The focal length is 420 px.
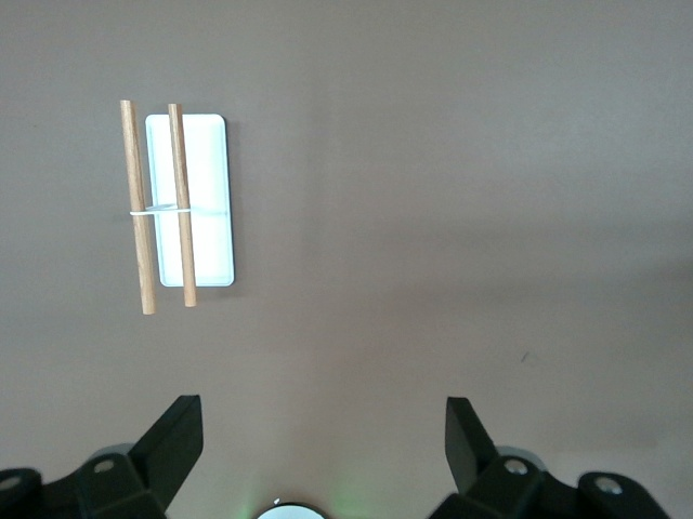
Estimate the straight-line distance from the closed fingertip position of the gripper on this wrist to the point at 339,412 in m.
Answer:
0.54

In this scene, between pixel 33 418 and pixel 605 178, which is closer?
pixel 605 178

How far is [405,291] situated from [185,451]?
51.6cm

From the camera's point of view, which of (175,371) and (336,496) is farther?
(336,496)

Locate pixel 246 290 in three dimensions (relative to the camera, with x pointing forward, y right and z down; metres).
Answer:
(0.626, -0.154, 0.039)

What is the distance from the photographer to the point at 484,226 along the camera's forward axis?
61.8cm

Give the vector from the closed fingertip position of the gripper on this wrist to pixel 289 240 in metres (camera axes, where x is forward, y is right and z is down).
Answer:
(0.450, -0.078, -0.097)

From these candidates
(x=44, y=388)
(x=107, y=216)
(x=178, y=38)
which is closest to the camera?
(x=178, y=38)

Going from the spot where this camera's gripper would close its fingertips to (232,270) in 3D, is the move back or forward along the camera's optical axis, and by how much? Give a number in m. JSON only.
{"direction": "forward", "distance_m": 0.451}

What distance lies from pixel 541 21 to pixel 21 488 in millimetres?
693

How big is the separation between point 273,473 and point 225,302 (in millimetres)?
300

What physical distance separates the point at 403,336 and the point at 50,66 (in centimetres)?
62.1

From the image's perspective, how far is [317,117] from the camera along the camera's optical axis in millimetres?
581

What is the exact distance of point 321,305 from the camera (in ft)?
2.08

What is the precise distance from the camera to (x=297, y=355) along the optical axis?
64.9 centimetres

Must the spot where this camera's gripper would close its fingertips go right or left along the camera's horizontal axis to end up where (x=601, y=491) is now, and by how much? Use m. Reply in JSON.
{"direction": "right", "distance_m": 0.067}

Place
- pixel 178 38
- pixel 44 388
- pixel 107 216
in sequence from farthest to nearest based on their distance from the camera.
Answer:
pixel 44 388 → pixel 107 216 → pixel 178 38

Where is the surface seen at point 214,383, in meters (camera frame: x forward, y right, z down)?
(0.654, -0.211, 0.187)

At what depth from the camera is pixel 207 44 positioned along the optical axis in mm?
560

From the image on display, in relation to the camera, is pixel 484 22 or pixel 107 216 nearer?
pixel 484 22

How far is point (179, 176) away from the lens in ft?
1.61

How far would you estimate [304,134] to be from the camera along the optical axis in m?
0.58

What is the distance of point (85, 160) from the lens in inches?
23.00

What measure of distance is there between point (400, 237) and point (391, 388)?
0.24 meters

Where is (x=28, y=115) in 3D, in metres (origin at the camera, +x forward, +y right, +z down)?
(0.571, -0.440, -0.205)

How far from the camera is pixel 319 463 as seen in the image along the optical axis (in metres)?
0.69

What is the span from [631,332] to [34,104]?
0.94 metres
